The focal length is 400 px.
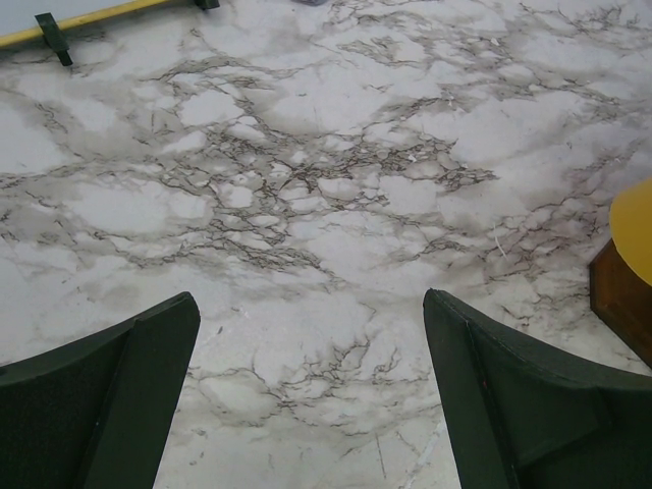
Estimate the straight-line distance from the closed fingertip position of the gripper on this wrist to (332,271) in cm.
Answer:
19.3

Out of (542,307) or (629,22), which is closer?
(542,307)

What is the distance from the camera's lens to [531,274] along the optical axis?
371 mm

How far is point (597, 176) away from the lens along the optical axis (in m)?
0.421

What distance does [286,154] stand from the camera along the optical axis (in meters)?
0.373

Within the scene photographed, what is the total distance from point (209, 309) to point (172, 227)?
3.02 inches

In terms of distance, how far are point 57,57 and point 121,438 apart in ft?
1.353

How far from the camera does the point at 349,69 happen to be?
418mm

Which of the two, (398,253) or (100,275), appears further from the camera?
(398,253)

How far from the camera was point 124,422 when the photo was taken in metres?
0.095

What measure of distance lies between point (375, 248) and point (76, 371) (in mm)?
293

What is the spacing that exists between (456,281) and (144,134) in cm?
31.1

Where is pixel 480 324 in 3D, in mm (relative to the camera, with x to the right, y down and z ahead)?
(40, 20, 106)

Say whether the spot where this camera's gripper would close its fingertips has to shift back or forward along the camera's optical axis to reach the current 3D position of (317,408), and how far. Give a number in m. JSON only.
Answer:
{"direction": "forward", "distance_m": 0.156}

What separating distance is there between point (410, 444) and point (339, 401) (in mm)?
63

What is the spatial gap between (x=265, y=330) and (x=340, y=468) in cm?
11.7

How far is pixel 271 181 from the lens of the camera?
1.187ft

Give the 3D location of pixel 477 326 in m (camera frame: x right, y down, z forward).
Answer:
(0.038, 0.020, 0.104)

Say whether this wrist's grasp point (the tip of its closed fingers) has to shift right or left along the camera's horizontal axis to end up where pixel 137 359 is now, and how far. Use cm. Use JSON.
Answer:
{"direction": "left", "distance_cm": 4.1}

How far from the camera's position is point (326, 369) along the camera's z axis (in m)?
0.315

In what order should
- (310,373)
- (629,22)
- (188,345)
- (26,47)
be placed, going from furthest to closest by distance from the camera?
(629,22), (26,47), (310,373), (188,345)

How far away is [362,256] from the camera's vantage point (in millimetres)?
351

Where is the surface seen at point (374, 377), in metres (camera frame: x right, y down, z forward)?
(0.036, 0.102, 0.319)

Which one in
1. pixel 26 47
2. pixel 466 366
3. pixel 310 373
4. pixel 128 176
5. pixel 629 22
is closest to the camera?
pixel 466 366

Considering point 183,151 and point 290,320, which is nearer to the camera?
point 290,320

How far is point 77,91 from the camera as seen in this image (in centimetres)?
36.2

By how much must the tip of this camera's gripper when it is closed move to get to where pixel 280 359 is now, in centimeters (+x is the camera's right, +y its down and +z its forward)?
(-3.1, 6.7, 16.4)
